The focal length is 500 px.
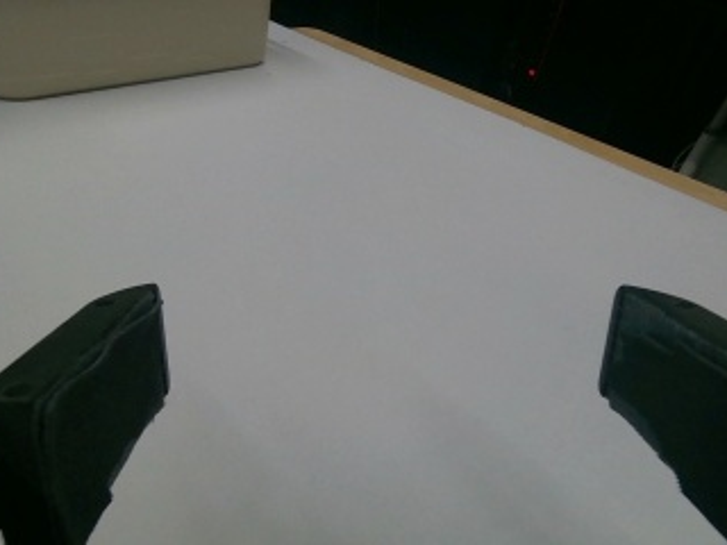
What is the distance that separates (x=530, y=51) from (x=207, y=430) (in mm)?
1967

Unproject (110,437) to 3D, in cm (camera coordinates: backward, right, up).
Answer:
(-7.1, -3.8, -2.4)

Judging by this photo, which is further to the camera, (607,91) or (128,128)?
(607,91)

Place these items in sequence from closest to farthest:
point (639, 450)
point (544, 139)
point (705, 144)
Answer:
point (639, 450) < point (544, 139) < point (705, 144)

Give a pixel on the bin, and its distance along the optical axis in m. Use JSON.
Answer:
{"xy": [96, 37], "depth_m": 0.348}

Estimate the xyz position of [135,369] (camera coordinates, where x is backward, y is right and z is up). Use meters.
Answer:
(-0.078, -0.037, -0.016)

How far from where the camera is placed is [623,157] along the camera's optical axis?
468 millimetres

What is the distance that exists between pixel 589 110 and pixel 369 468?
178.0 cm

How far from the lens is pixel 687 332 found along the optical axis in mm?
78

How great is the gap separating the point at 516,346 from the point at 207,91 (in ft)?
1.058

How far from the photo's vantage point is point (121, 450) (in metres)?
0.074

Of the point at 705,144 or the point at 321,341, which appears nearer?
the point at 321,341

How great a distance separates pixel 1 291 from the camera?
19.8 cm

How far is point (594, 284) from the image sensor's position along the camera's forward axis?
0.267 meters

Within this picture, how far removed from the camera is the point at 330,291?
0.753ft

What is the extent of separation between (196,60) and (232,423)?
0.357 m

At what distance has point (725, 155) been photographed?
1.429 m

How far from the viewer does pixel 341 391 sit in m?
0.184
